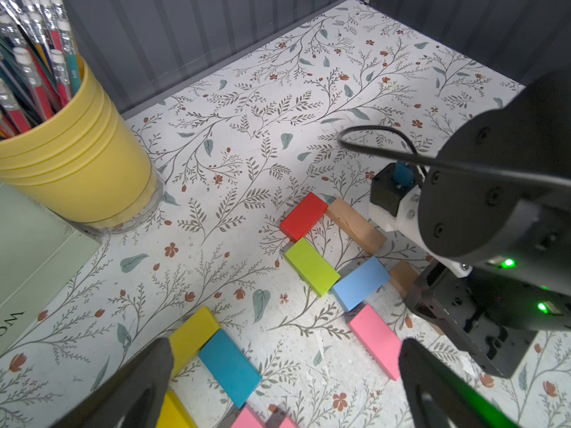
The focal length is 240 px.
A ruler laid along the light blue block near (361,283) would read about 6.3 centimeters.
The breadth of the red block near (304,216) is about 3.1 centimeters.
The true length of the red block near (304,216), not its pixel size, is 6.2 centimeters.
The lime green block near (311,266) has a width of 3.2 centimeters.
Judging from the image, the lime green block near (311,266) is about 5.9 centimeters long.
